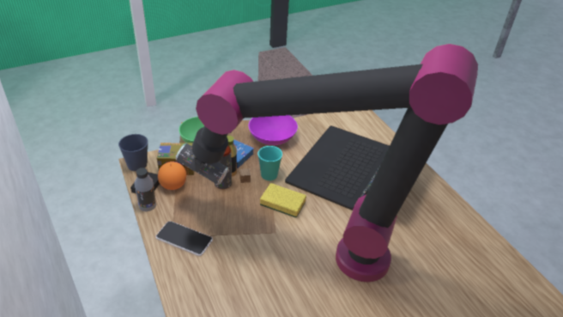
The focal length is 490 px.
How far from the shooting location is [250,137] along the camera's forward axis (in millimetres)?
1645

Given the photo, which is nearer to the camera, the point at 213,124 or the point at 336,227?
the point at 213,124

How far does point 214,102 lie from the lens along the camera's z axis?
1.053 meters

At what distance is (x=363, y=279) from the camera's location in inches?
47.79

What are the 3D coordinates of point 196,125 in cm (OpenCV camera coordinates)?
(-28.7, -11.0, 164.0)

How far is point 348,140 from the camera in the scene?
164.1 cm

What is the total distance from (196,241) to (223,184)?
0.214m

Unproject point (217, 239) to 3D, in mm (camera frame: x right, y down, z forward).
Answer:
(-170, 215, 1302)

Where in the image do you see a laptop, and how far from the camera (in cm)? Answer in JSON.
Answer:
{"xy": [339, 167], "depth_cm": 153.4}

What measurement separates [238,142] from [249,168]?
138 millimetres

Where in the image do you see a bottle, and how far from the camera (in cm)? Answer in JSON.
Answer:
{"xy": [145, 191], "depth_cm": 131.5}

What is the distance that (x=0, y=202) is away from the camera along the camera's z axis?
891 millimetres

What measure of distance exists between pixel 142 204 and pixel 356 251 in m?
0.595

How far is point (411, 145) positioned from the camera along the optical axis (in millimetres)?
967

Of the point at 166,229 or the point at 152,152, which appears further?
the point at 152,152

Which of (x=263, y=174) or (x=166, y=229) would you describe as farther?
(x=263, y=174)

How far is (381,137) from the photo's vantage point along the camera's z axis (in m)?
1.681

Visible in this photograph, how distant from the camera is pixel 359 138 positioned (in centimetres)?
165.2

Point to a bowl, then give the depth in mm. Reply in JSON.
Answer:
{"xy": [273, 129], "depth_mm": 1680}

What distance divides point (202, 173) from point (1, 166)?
0.473m

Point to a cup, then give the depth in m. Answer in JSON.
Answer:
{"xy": [269, 167], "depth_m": 1.441}
